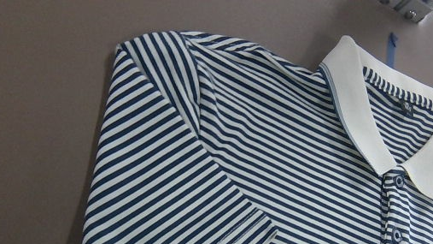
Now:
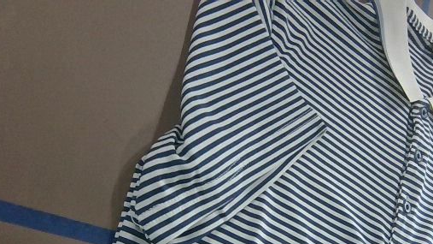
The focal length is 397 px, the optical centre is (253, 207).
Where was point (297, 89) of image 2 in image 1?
[238, 188]
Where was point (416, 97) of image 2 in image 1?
[387, 166]
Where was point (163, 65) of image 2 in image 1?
[64, 196]
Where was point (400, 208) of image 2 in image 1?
out of view
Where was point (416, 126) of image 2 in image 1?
[390, 201]
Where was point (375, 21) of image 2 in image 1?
[326, 91]
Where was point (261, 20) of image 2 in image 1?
[184, 120]
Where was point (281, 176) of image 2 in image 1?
out of view
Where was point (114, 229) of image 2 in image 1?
out of view
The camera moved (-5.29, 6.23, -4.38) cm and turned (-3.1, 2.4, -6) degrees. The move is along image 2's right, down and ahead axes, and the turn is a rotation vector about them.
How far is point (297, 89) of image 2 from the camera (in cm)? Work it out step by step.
Same point in image 1: (238, 188)
Lens distortion: small
Corrected for the turn = (238, 188) rotated by (3.1, -2.4, 6) degrees = (224, 164)
Parallax in y = 164 - 89 = 75 px
Pixels from centre = 164 - 207 = -43 px
Depth = (focal length · move down - pixels from centre · move ahead) / parallax = (397 · 6.23 - (-43) · (-4.38)) / 75 = (2473.31 - 188.34) / 75 = 2284.97 / 75 = 30.5 cm
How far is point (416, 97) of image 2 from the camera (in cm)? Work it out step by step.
Same point in image 1: (387, 166)
Lens distortion: small
Corrected for the turn = (387, 166) rotated by (3.1, -2.4, 6) degrees = (374, 158)
Parallax in y = 158 - 97 = 61 px
Pixels from centre = 158 - 207 = -49 px
Depth = (focal length · move down - pixels from centre · move ahead) / parallax = (397 · 6.23 - (-49) · (-4.38)) / 61 = (2473.31 - 214.62) / 61 = 2258.69 / 61 = 37.0 cm
